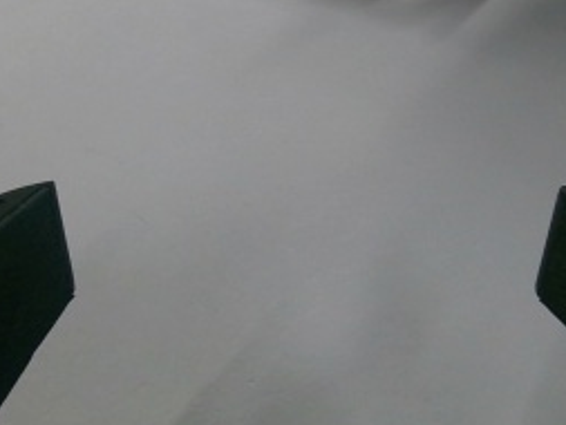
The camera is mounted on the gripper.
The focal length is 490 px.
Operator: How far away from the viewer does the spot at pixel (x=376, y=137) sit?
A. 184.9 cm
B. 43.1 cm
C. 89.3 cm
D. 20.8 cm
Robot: D. 20.8 cm
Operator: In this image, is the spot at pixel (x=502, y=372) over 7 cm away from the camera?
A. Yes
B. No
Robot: A. Yes
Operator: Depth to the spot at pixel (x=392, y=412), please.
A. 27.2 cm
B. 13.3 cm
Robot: B. 13.3 cm
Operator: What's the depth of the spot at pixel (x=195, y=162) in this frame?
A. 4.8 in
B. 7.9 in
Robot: B. 7.9 in
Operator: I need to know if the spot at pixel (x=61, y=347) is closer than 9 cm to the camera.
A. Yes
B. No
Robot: B. No
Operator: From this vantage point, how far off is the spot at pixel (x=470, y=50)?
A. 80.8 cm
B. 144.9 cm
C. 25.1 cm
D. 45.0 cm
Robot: C. 25.1 cm
